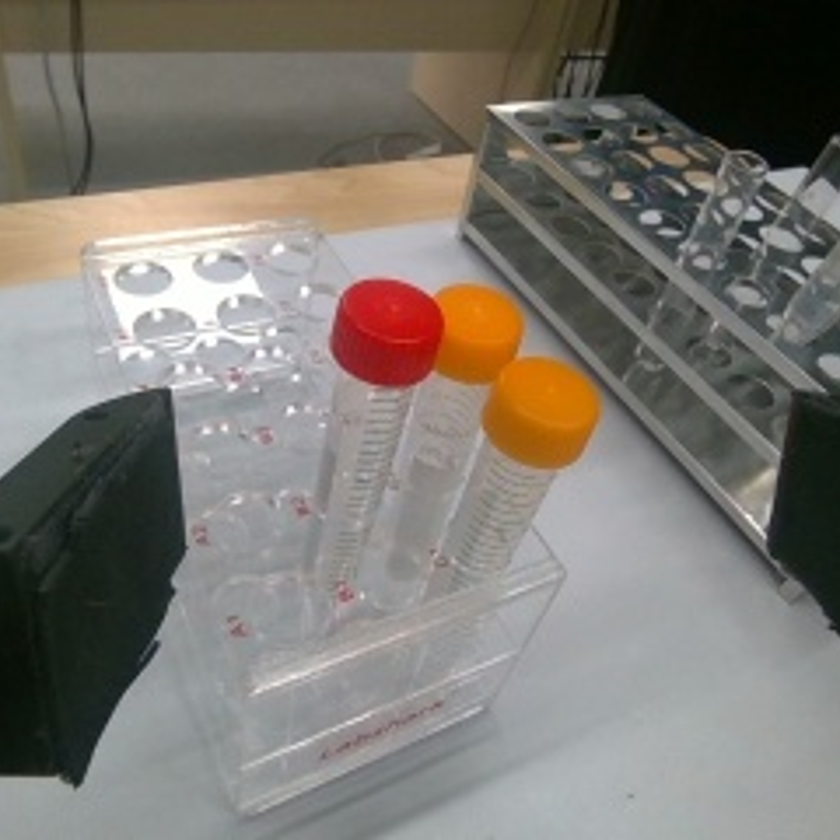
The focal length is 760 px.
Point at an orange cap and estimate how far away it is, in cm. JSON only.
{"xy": [540, 411], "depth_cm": 14.0}
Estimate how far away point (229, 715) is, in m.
0.16
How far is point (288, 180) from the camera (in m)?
0.47
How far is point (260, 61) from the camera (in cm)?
232.0
